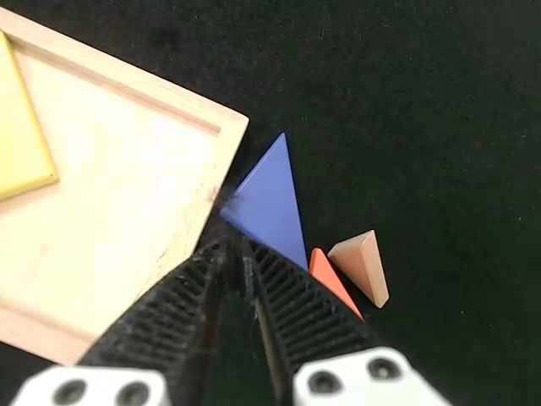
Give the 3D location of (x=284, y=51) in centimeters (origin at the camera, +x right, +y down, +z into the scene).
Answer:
(1.0, -7.5, 19.7)

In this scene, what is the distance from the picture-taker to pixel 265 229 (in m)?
0.164

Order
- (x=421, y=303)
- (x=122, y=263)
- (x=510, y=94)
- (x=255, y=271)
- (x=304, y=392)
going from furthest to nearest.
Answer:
(x=510, y=94) > (x=421, y=303) > (x=122, y=263) > (x=255, y=271) > (x=304, y=392)

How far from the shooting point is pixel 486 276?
0.626 feet

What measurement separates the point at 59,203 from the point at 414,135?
17.2cm

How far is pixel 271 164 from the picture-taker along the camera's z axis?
0.172 metres

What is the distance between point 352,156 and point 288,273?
0.094 metres

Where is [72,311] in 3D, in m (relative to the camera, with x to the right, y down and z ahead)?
(-0.077, 0.046, 0.153)

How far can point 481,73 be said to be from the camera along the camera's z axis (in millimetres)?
218

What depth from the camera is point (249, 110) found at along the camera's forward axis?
186 millimetres

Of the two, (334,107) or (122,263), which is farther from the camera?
(334,107)

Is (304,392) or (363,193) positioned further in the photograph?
(363,193)

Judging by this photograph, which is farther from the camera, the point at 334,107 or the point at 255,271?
the point at 334,107

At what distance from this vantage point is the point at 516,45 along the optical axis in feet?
0.748

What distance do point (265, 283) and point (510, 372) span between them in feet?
0.483

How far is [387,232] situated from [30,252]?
15.7 cm

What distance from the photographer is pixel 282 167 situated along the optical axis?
17.2cm

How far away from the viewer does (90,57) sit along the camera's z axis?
0.564ft

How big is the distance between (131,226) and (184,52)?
0.087 m

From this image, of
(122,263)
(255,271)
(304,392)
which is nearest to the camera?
(304,392)

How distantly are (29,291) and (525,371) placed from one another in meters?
0.225

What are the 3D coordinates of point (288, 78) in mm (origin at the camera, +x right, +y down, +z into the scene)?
(12, -60, 194)

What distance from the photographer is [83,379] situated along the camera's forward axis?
75 mm
